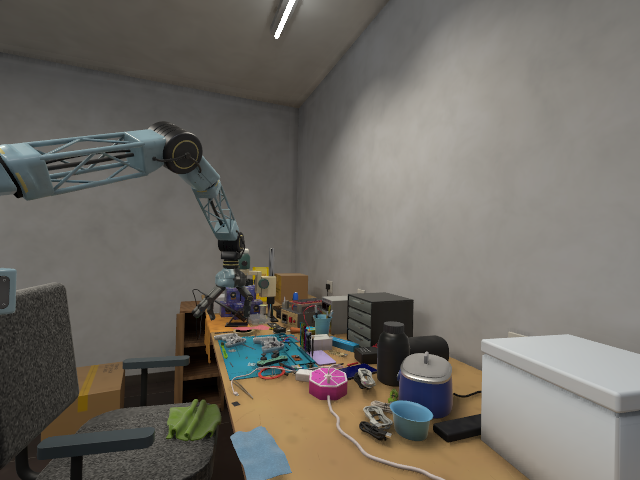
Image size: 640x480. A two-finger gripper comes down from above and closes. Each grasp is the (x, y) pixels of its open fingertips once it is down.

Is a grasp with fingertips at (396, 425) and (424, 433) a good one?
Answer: No

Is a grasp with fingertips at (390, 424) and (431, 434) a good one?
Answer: Yes

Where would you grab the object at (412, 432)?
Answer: [[389, 425], [430, 438]]

